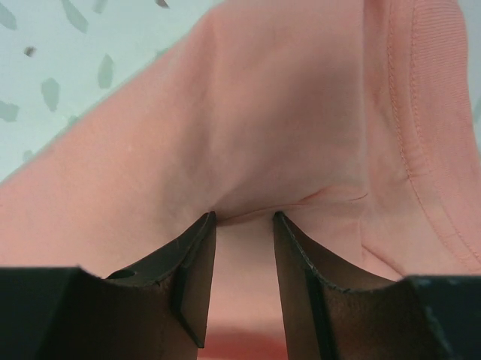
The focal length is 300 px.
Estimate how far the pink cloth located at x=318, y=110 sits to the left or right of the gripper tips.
The lateral move that lines the hand up with the pink cloth is 3.3 centimeters right.
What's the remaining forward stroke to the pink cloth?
The along-axis distance from the fingertips to the pink cloth works out to 2.6 centimeters.
